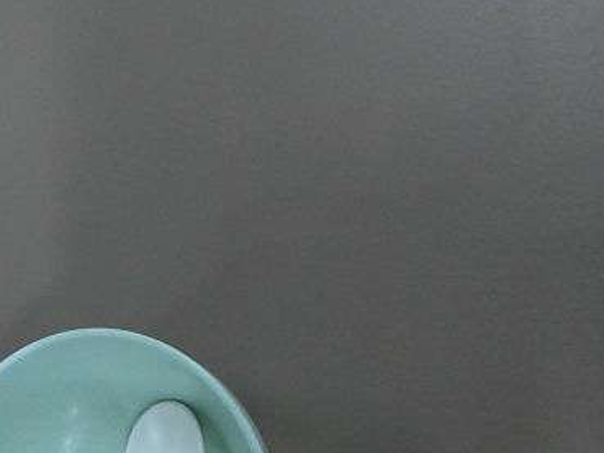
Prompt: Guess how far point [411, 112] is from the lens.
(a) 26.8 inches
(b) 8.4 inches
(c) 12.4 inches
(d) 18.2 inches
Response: c

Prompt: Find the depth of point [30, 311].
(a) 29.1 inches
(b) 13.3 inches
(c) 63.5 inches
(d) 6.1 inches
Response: b

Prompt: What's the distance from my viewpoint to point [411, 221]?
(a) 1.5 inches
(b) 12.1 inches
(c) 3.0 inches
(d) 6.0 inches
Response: b

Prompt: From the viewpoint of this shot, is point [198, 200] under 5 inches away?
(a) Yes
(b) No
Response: b

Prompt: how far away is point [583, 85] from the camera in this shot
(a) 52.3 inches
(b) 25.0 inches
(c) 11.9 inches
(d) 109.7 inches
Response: c

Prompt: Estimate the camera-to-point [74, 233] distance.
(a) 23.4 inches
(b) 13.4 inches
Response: b

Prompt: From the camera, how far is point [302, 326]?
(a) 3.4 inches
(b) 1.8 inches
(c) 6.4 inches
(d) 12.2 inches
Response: d

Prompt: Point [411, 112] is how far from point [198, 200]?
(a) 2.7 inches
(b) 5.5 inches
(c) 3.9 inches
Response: c

